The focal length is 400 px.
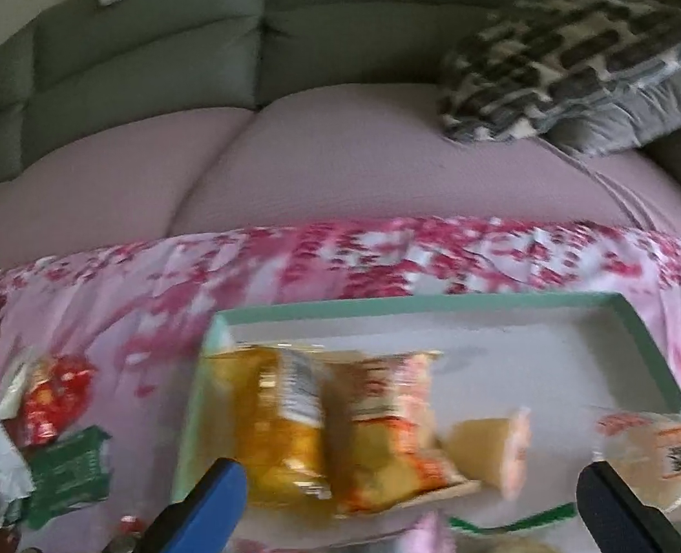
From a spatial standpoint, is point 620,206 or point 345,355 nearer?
point 345,355

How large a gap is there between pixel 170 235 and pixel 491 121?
0.43 meters

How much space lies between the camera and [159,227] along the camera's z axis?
1.614ft

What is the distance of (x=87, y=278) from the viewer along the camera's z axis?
0.36 metres

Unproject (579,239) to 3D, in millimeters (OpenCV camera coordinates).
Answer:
(231, -45, 341)

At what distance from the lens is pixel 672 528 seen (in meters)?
0.05

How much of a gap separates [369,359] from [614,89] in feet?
1.59

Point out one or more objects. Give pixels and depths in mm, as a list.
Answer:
- tray (532,342): 249 mm

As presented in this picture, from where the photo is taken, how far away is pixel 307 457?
168 mm

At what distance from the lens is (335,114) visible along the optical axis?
0.62 meters

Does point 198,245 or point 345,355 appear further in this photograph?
point 198,245

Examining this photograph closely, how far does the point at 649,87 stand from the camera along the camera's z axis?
16.33 inches

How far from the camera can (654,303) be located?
0.27 metres

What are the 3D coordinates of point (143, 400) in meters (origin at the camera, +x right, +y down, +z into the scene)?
(-0.142, 0.079, 0.245)

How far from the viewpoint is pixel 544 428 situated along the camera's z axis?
19.9 cm

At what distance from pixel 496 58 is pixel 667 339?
1.395 feet

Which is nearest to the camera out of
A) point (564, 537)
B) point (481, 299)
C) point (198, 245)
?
point (564, 537)

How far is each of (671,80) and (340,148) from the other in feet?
1.69
